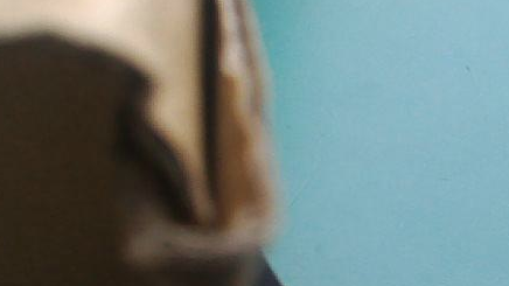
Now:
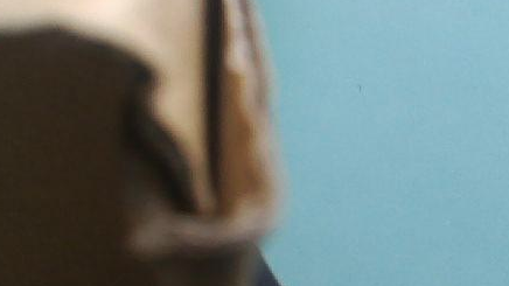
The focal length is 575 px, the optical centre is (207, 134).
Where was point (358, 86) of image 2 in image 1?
[467, 43]
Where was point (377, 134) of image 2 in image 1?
[487, 93]
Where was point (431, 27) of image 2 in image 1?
out of view
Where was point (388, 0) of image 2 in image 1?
out of view
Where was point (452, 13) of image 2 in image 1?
out of view
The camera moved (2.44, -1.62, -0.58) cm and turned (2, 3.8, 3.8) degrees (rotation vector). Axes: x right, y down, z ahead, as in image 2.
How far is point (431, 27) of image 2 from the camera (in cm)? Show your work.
Same point in image 1: out of view, so can't triangulate
Depth ≈ 29.6 cm
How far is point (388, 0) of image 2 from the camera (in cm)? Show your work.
Same point in image 1: out of view, so can't triangulate
Depth ≈ 30.9 cm
